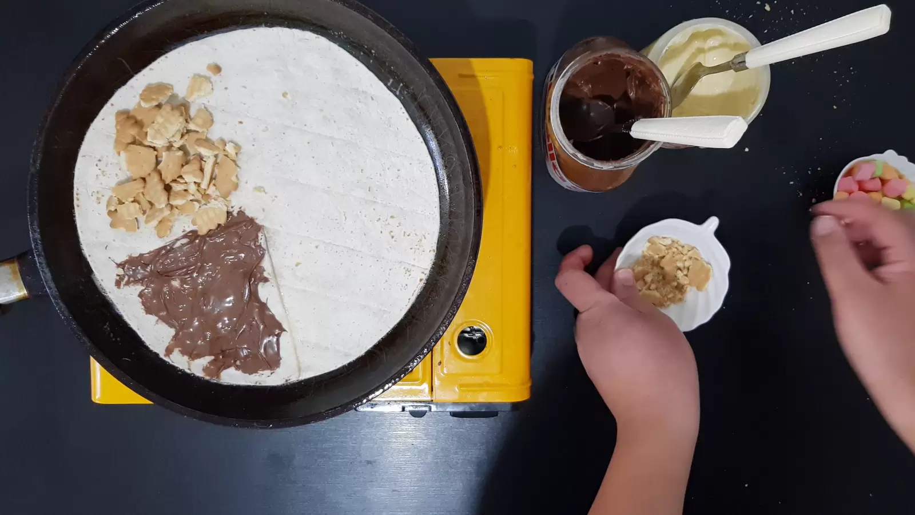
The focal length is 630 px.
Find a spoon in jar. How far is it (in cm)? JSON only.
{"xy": [652, 129], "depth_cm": 38.5}
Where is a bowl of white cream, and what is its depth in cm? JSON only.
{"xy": [712, 53], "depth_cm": 48.2}
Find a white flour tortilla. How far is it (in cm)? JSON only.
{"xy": [290, 187], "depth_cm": 42.6}
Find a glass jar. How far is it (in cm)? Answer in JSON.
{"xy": [575, 84], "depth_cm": 45.6}
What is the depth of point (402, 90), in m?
0.44
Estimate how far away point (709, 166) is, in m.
0.54
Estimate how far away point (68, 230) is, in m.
0.41
